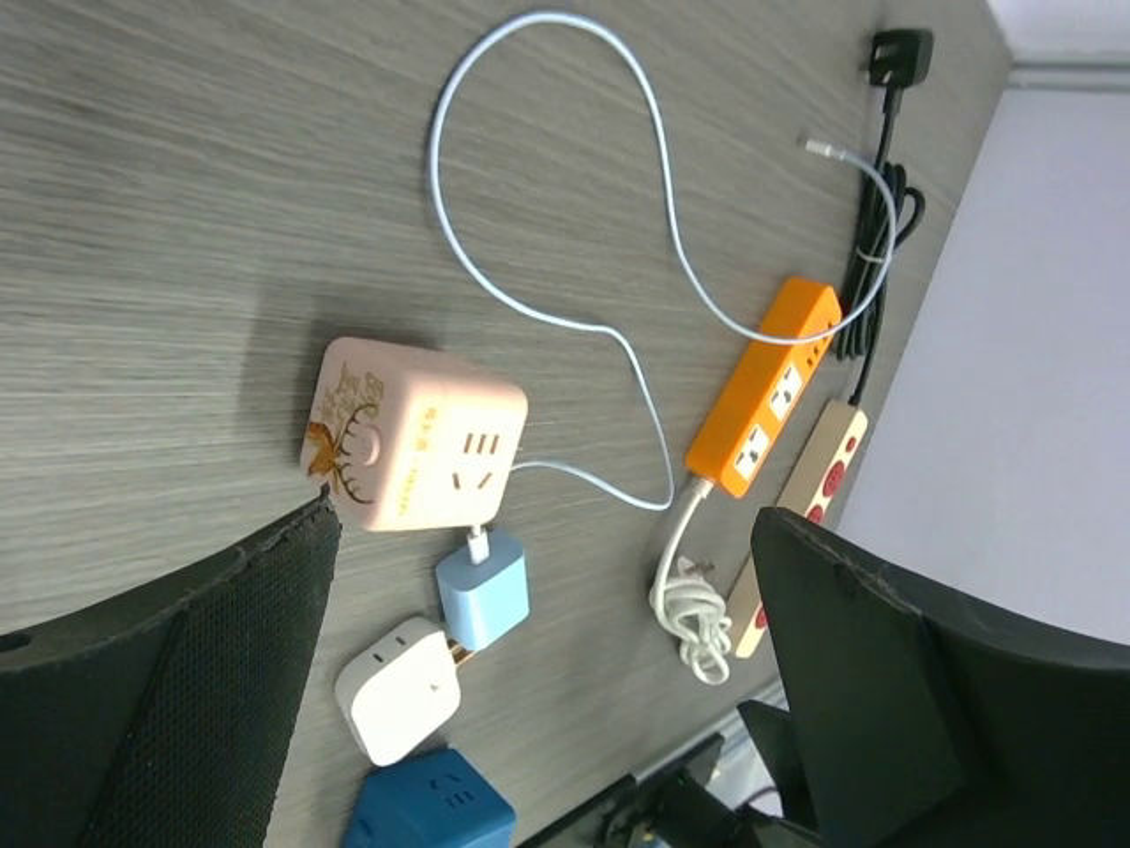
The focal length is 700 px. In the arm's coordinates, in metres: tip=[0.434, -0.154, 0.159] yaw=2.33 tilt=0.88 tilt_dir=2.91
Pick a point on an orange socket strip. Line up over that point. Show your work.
Orange socket strip: pixel (744, 424)
Where the gripper would land: (260, 356)
Error right in the picture ≈ 0.297 m
Error up in the picture ≈ -0.115 m
Picture right, in the arm's axes = (cos(yaw), sin(yaw)) = (cos(2.33), sin(2.33)) = (-0.688, 0.725)
Picture up, in the arm's axes = (-sin(yaw), cos(yaw)) = (-0.725, -0.688)
Move = error right × picture right + error up × picture up = 0.297 × (-0.688, 0.725) + (-0.115) × (-0.725, -0.688) = (-0.121, 0.294) m
New position = tip + move = (0.434, -0.154) + (-0.121, 0.294) = (0.313, 0.140) m
Length of the move = √((-0.121)² + 0.294²) = 0.318 m
Lined up before moving (within 0.02 m)? 0.318 ≥ 0.02, so no
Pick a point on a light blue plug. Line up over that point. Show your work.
Light blue plug: pixel (484, 596)
Where the gripper would land: (260, 356)
Error right in the picture ≈ 0.074 m
Error up in the picture ≈ -0.132 m
Picture right, in the arm's axes = (cos(yaw), sin(yaw)) = (cos(2.33), sin(2.33)) = (-0.688, 0.725)
Picture up, in the arm's axes = (-sin(yaw), cos(yaw)) = (-0.725, -0.688)
Move = error right × picture right + error up × picture up = 0.074 × (-0.688, 0.725) + (-0.132) × (-0.725, -0.688) = (0.045, 0.144) m
New position = tip + move = (0.434, -0.154) + (0.045, 0.144) = (0.479, -0.010) m
Length of the move = √(0.045² + 0.144²) = 0.151 m
Lined up before moving (within 0.02 m)? 0.151 ≥ 0.02, so no
